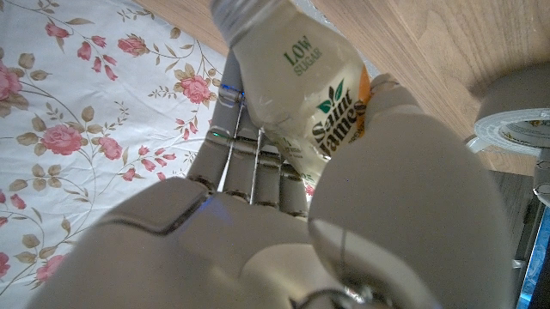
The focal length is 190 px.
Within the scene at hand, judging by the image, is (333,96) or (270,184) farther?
(270,184)

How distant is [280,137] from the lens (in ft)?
0.323

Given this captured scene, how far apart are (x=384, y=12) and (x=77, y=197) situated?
54.6cm

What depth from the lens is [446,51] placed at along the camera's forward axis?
22.3 cm

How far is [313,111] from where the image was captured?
0.290 feet

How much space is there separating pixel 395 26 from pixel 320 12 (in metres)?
0.086

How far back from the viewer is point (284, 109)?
90 millimetres

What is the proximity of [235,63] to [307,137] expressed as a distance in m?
0.056

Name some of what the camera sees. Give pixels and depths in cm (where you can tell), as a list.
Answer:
- bottle (300, 94): 8.8 cm
- tape roll (516, 124)

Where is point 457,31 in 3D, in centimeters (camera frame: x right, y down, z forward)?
(19.1, -12.1, 19.5)

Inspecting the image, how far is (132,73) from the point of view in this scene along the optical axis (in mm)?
364

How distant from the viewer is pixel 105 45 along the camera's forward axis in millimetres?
339

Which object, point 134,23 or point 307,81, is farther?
point 134,23

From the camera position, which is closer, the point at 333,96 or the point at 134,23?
the point at 333,96

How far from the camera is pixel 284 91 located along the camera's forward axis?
9.0 cm

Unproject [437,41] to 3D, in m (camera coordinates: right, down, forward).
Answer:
(0.187, -0.122, 0.214)

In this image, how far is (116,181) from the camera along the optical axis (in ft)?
1.254

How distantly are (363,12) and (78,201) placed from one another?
0.534 meters
